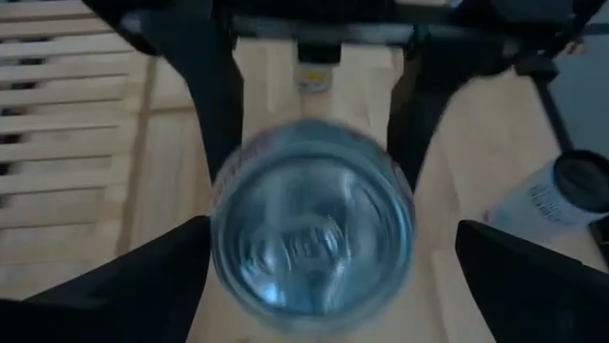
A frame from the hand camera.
| camera-to-can seen at x=310, y=229 distance | 9.6cm |
| distance camera to the surface at x=89, y=143 | 46.5cm |
| estimated depth of the surface at x=119, y=274 | 6.8cm |
| dist the surface at x=153, y=64 to the can seen at x=310, y=229 | 49.9cm |
| the surface at x=578, y=92 depth from viewpoint | 152.0cm |
| range the surface at x=370, y=305 to the surface at x=467, y=68 | 9.6cm |
